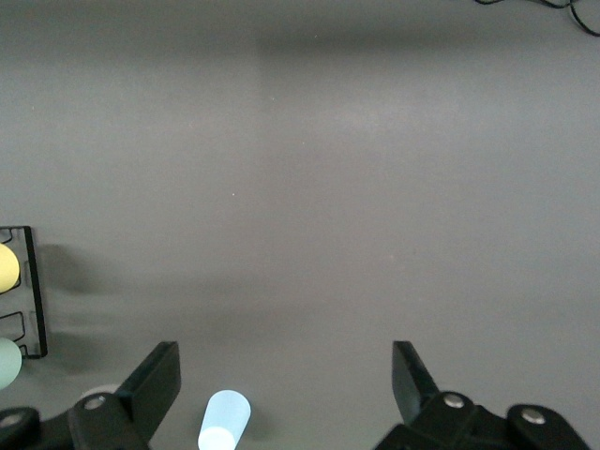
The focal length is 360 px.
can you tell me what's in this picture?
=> a mostly bare grey surface with black gripper fingers at the bottom, a pale blue cylindrical object between them, a black wire rack with yellow and pale green rounded items on the left, and a bit of black cable in the top right corner.
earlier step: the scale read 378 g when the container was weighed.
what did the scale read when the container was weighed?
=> it read 378 g.
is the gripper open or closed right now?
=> open
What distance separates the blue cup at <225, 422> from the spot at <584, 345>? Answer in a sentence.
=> distance from the blue cup at <225, 422> to the spot at <584, 345> is roughly 602mm
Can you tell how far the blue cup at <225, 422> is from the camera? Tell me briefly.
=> The depth at the blue cup at <225, 422> is 557mm.
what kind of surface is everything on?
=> a plain grey surface
